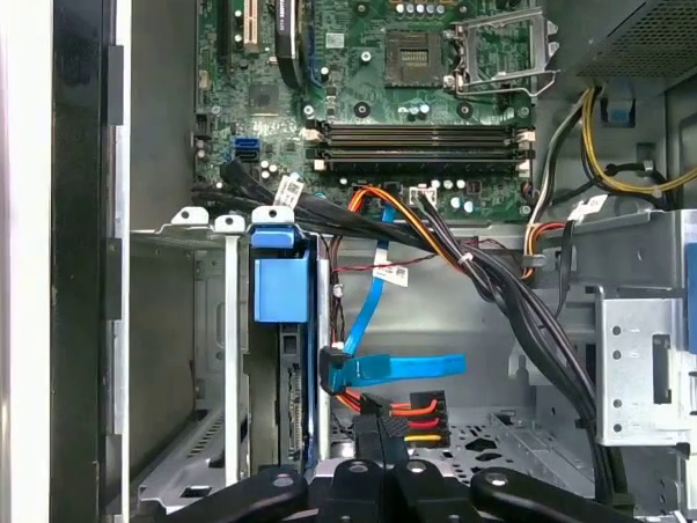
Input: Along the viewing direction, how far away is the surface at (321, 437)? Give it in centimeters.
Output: The surface at (321, 437) appears at a camera distance of 19.9 cm.
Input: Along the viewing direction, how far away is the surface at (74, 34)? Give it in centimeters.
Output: The surface at (74, 34) appears at a camera distance of 17.4 cm.
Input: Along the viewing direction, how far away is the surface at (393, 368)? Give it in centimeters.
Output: The surface at (393, 368) appears at a camera distance of 16.5 cm.
